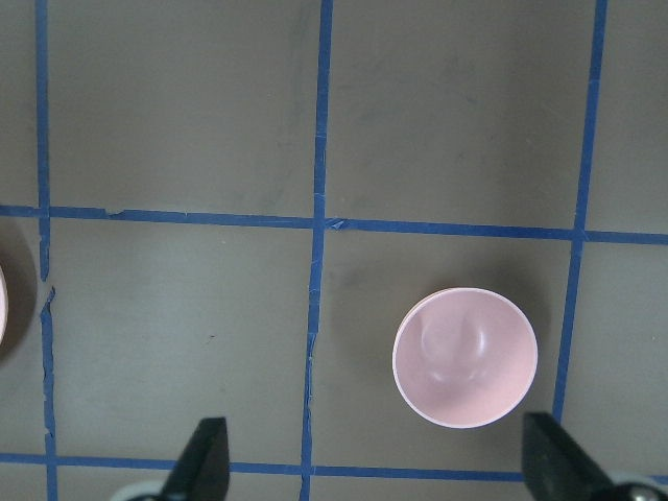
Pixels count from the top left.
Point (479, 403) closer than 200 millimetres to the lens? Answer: No.
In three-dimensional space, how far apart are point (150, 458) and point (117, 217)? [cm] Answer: Somewhere around 22.9 centimetres.
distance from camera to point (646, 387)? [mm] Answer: The camera is 457 millimetres from point (646, 387).
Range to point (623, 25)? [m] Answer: Roughly 0.410 metres.
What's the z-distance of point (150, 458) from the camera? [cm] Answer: Depth: 45.7 centimetres.
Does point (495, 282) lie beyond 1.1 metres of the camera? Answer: No.
